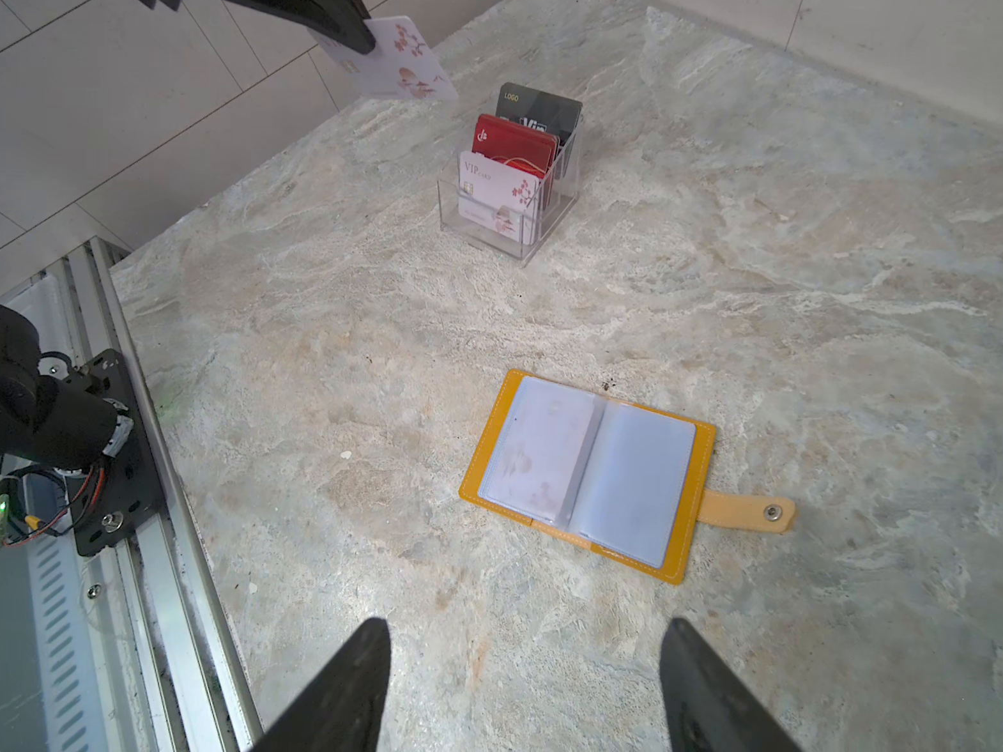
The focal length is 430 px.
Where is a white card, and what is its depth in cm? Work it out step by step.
Position in the image: (398, 71)
Opposite edges: (383, 18), (383, 98)
Size in the image = 98 − 18 = 80 px
Real size ≈ 5.0 cm
Distance = focal length × real size ÷ size in the image = 430 × 5.0 ÷ 80 = 26.9 cm
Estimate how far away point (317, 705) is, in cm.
6.7
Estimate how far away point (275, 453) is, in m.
0.370
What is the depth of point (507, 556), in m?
0.298
